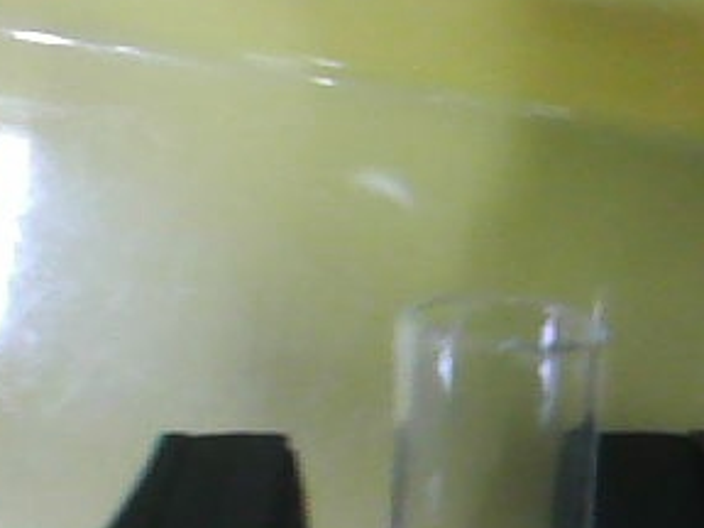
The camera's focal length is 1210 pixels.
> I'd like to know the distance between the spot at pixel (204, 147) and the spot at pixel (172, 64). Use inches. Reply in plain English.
Best guess: 0.5 inches.
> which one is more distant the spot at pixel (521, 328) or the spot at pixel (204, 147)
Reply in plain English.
Farther: the spot at pixel (204, 147)
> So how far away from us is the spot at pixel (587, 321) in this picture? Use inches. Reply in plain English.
Roughly 5.5 inches from the viewpoint.
